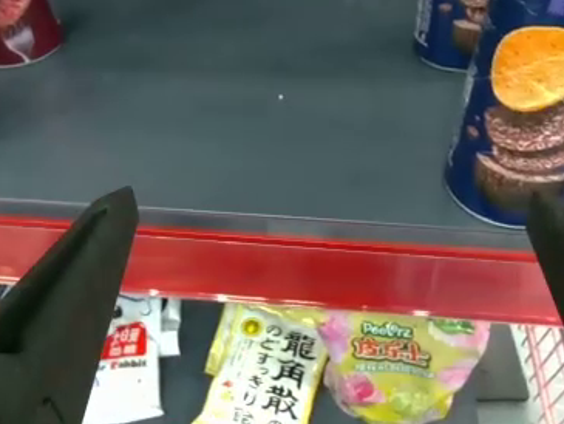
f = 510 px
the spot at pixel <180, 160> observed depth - 12.1 inches
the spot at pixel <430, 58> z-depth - 14.2 inches
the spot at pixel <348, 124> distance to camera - 12.6 inches
